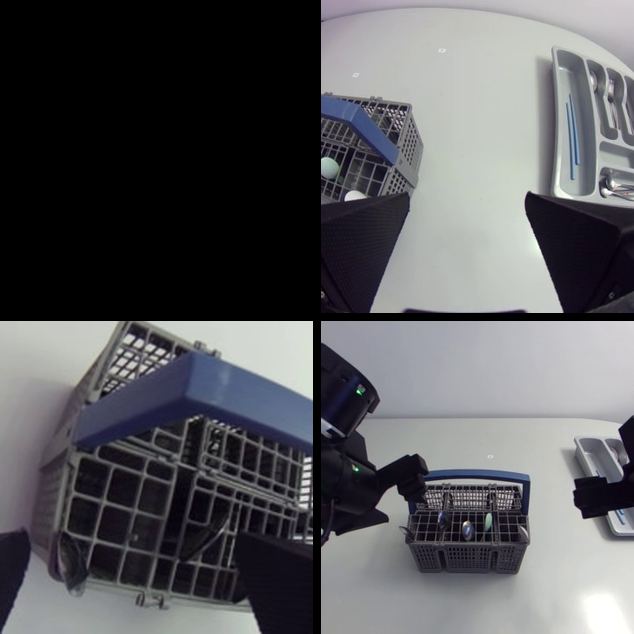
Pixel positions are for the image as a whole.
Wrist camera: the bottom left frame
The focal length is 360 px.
- line length the spot at (286, 339) to the spot at (278, 570) (centimeters): 42
- line length the spot at (302, 555) to the spot at (171, 373) (centimeters): 6
- line length the spot at (262, 379) to the spot at (21, 617) (centimeters): 25
- lens-to-spot at (21, 617) distance (centimeters): 26
- additional distance the spot at (286, 339) beyond the spot at (262, 379) (centimeters): 33
- range to the spot at (280, 545) (centimeters): 9
